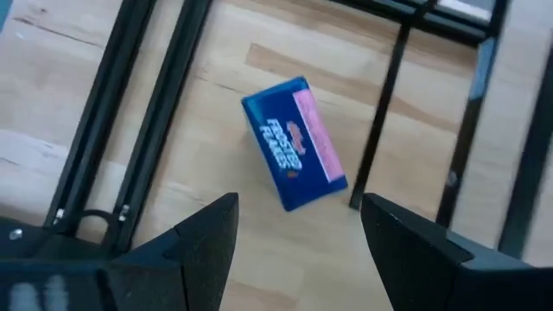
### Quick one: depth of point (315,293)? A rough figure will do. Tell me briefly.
The depth at point (315,293) is 28cm.

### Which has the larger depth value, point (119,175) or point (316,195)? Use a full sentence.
Looking at point (119,175) and point (316,195), the one further back is point (119,175).

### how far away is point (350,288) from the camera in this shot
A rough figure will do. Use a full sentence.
Relative to the camera, point (350,288) sits at a depth of 28cm.

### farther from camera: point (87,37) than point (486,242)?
Yes

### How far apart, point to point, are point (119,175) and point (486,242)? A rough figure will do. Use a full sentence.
The segment joining point (119,175) and point (486,242) has a length of 29cm.

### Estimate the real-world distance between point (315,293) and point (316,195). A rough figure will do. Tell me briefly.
Between point (315,293) and point (316,195), the distance is 17cm.

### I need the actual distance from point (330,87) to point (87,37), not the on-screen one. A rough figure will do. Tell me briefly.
The distance separating point (330,87) and point (87,37) is roughly 24cm.

